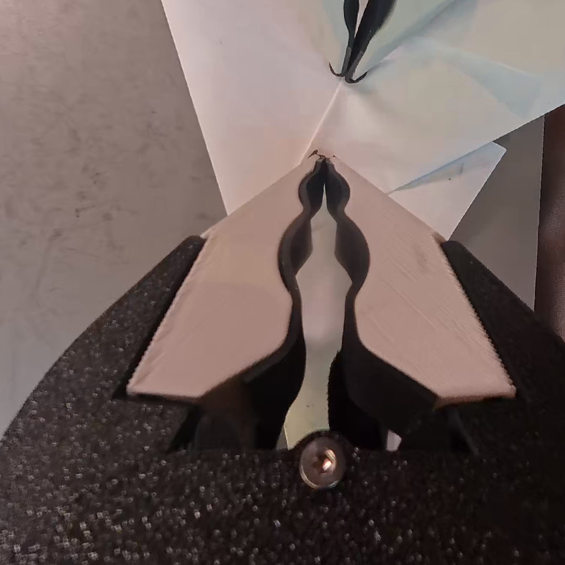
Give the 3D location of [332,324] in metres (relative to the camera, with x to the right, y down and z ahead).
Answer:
(0.019, 0.014, 0.153)

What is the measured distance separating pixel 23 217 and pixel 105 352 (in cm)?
9.7

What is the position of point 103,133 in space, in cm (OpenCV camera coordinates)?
(-6.3, -5.4, 14.5)

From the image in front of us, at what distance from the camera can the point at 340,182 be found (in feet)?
0.379

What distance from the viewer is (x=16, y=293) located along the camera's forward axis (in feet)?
0.493

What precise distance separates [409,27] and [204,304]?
0.102 metres

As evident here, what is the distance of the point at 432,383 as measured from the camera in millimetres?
68

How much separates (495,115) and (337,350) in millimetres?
102

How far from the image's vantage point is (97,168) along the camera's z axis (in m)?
0.147

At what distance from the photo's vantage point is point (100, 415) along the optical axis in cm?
6.9

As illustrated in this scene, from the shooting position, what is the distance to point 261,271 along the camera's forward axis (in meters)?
0.090

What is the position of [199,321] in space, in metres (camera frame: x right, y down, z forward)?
(-0.015, 0.007, 0.081)

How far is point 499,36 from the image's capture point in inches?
4.43

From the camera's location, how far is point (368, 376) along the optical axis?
0.242ft

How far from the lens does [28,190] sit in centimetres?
14.7
